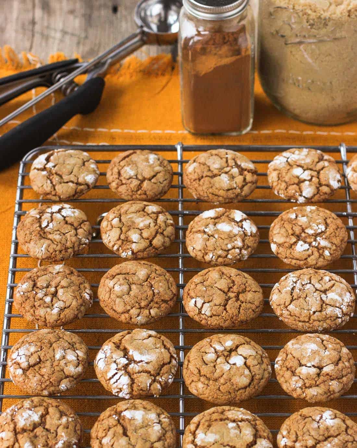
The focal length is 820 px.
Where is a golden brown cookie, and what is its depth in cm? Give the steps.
Location: (227, 369)
Opposite edges: (182, 371), (271, 367)
Span in pixels = sqrt((271 - 182)**2 + (371 - 367)**2) = 89 px
Actual span ~ 5.1 cm
Depth = focal length * actual span / span in pixels = 820 * 5.1 / 89 = 47.0 cm
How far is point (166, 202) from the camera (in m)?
0.595
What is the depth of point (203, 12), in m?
0.538
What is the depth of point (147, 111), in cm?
65.5
